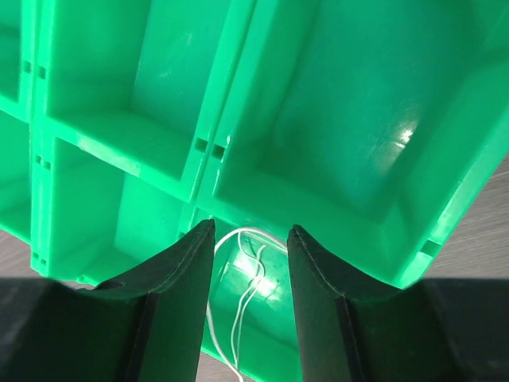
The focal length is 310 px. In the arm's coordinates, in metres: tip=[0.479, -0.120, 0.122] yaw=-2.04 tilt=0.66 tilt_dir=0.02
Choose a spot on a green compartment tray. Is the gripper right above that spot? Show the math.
Green compartment tray: pixel (348, 119)
Going straight down, the gripper lands at: (267, 210)
Offset right in the image ≈ 0.035 m
Offset up in the image ≈ 0.046 m
Image right, in the arm's axes = (cos(yaw), sin(yaw)) = (cos(-2.04), sin(-2.04)) = (-0.452, -0.892)
Image up, in the arm's axes = (-sin(yaw), cos(yaw)) = (0.892, -0.452)
Move = offset right × image right + offset up × image up = 0.035 × (-0.452, -0.892) + 0.046 × (0.892, -0.452) = (0.025, -0.052) m
Goal = tip + move = (0.479, -0.120) + (0.025, -0.052) = (0.504, -0.172) m
Distance to move = √(0.025² + (-0.052)²) = 0.058 m
Lined up (within 0.02 m)? 0.058 ≥ 0.02, so no
